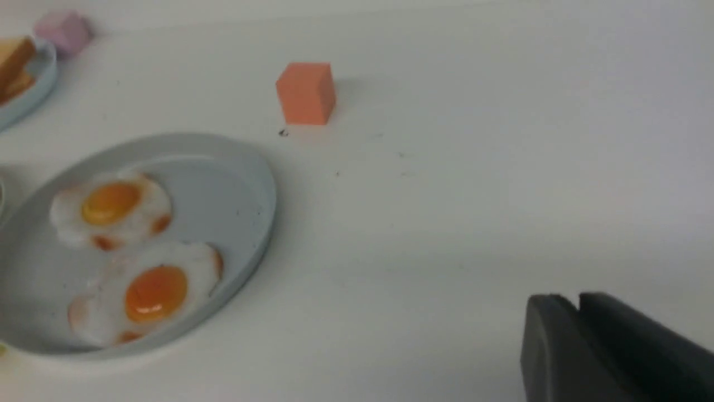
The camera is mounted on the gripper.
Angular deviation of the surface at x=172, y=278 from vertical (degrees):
80
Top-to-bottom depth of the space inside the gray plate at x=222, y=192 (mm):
15
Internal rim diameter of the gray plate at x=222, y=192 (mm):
183
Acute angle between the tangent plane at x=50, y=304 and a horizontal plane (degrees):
2
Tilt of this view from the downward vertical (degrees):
47
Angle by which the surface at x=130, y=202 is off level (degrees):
11
